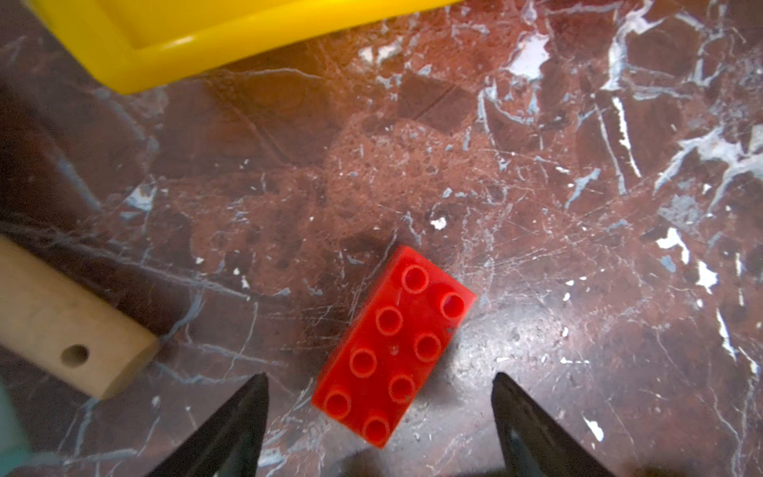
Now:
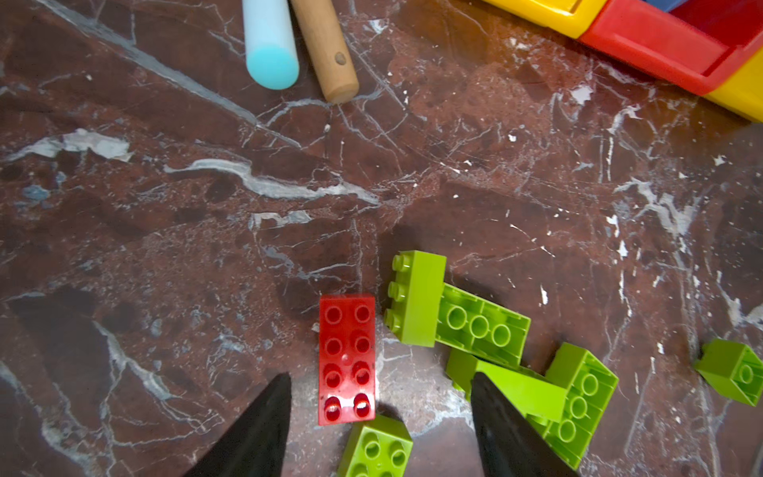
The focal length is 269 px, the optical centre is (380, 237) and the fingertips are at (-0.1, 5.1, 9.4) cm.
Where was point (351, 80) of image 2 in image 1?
[116, 368]
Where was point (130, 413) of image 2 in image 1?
out of view
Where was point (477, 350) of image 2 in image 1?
out of view
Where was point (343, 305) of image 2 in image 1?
out of view
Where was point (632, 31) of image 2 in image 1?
out of view
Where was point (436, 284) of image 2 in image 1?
out of view
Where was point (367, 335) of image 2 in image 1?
out of view
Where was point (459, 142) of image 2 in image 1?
[357, 291]
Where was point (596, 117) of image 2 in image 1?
[573, 82]
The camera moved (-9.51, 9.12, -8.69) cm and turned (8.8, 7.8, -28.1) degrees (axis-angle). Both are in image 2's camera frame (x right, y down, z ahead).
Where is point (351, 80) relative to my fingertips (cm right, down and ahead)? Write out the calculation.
Match in image 1: (116, 368)
Lens distortion: small
Corrected for the turn = (116, 368) rotated by (-8.8, -7.8, 28.1) degrees = (-39, 260)
Parallax in x = -39 - 351 = -390 px
Pixels from centre = -39 - 380 = -419 px
Depth = (focal length * move right - pixels from centre * move ahead) / parallax = (269 * (-9.51) - (-419) * (-8.69)) / (-390) = (-2558.19 - 3641.11) / (-390) = -6199.3 / (-390) = 15.9 cm
Right of the camera: about -1.7 cm
Down from the camera: about -8.7 cm
Offset = (right, down, depth) - fingertips = (-1.7, -8.7, 15.9) - (-0.1, 5.1, 9.4) = (-1.6, -13.8, 6.5) cm
If I closed now, would that point be between the fingertips? no
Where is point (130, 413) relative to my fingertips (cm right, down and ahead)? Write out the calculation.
Match in image 1: out of view, so can't triangulate
Estimated depth: about 14.5 cm
Right of the camera: about -13.5 cm
Down from the camera: about 8.9 cm
Offset = (right, down, depth) - fingertips = (-13.5, 8.9, 14.5) - (-0.1, 5.1, 9.4) = (-13.4, 3.8, 5.1) cm
If I closed now, would that point be between the fingertips? no
